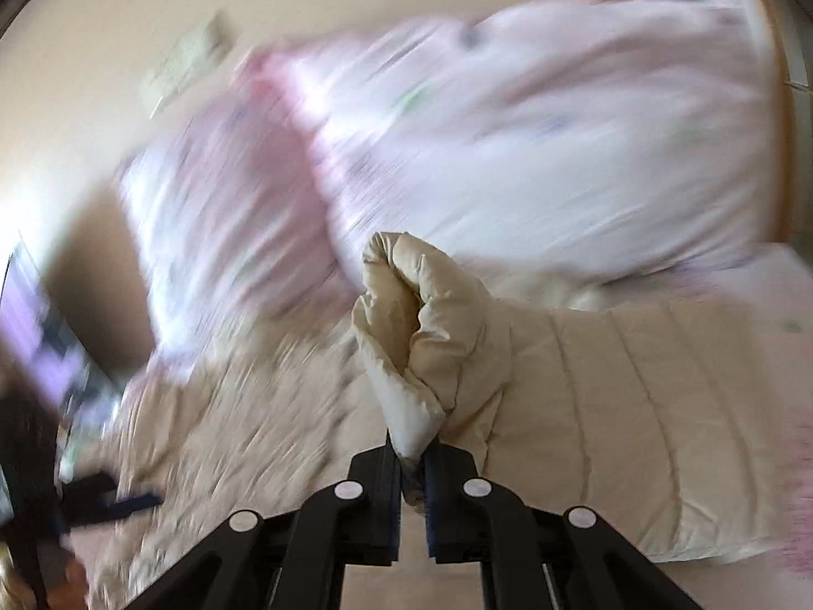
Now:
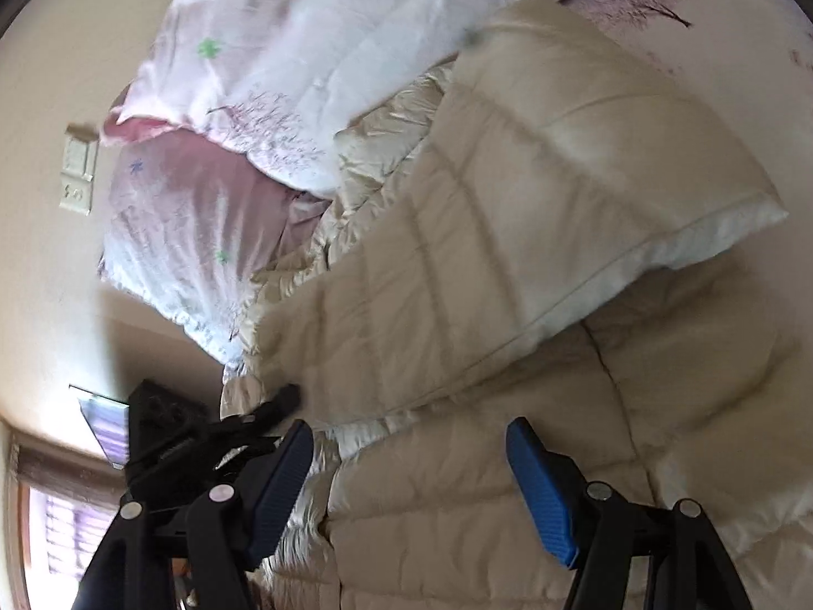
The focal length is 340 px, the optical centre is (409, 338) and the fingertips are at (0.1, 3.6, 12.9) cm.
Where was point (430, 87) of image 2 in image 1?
[533, 287]
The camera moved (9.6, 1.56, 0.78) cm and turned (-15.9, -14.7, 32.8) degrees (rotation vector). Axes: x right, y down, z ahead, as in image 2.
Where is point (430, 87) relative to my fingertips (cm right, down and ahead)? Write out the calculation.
Match in image 1: (533, 287)
Lens distortion: large, but it mostly cancels out here
With the camera's turn undone = (533, 287) rotated by (15.9, 14.7, -32.8) degrees = (569, 67)
Parallax in x = 569 - 430 = 139 px
Pixels from centre = 569 - 409 = 160 px
Depth = (focal length * move right - pixels from centre * move ahead) / parallax = (340 * 9.6 - 160 * 0.78) / 139 = (3264 - 124.8) / 139 = 3139.2 / 139 = 22.6 cm
Right of the camera ~ 1.7 cm
Down from the camera ~ -21.0 cm
From the fingertips = (right, down, depth) - fingertips = (1.7, -21.0, 22.6) - (0.1, 3.6, 12.9) = (1.6, -24.6, 9.7) cm
Would the fingertips close on that exact spot? no
